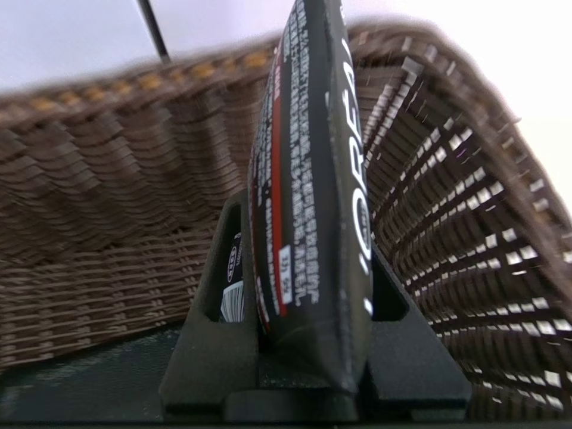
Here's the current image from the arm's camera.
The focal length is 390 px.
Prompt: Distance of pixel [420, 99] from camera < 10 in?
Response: yep

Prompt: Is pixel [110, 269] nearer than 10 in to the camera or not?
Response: yep

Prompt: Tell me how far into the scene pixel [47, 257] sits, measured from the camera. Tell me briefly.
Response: Depth: 8.3 in.

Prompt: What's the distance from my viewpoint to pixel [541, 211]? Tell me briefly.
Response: Maybe 5.0 in.

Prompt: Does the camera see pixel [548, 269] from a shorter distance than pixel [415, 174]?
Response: yep

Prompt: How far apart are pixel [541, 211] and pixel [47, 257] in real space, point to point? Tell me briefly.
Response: About 9.3 in.

